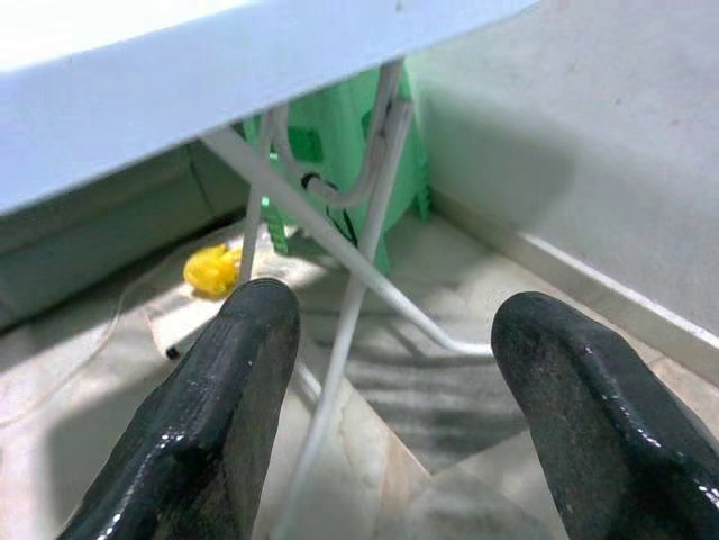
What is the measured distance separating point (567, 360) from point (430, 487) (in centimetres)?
77.9

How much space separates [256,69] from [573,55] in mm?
727

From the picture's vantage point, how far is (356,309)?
0.663 m

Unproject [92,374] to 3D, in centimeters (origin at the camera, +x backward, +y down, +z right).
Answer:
(-103.0, 23.2, -62.0)

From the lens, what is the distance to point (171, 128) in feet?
0.571

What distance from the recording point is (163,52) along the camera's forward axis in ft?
0.531

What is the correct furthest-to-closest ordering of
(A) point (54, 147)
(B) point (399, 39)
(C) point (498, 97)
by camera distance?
(C) point (498, 97), (B) point (399, 39), (A) point (54, 147)

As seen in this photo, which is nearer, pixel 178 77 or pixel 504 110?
pixel 178 77

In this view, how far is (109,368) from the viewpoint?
3.410ft

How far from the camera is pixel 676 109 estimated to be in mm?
658

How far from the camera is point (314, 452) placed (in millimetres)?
746

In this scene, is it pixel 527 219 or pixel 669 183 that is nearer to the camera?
pixel 669 183

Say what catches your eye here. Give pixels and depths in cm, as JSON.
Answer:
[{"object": "green stool", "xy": [336, 145], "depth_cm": 81.7}, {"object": "white crossed table legs", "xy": [363, 248], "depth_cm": 61.6}, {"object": "marble floor", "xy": [448, 370], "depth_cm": 91.6}]

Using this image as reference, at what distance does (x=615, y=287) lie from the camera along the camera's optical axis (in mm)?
885

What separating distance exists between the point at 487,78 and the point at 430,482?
75.1 cm

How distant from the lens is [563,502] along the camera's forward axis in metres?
0.075

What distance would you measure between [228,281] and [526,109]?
0.819m

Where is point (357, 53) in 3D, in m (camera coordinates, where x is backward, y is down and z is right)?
(-0.206, -0.098, -0.004)
